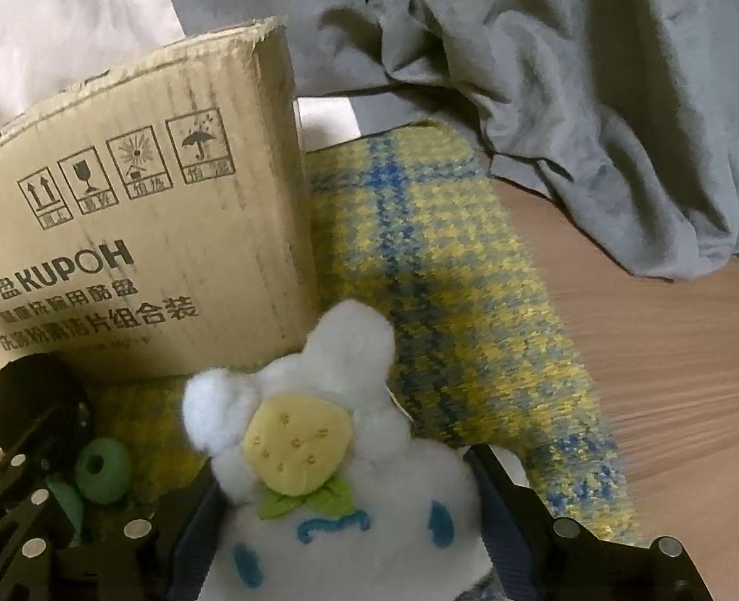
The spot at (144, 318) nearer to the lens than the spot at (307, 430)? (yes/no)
no
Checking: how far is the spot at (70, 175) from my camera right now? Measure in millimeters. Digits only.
97
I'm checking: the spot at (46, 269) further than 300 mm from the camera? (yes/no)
no
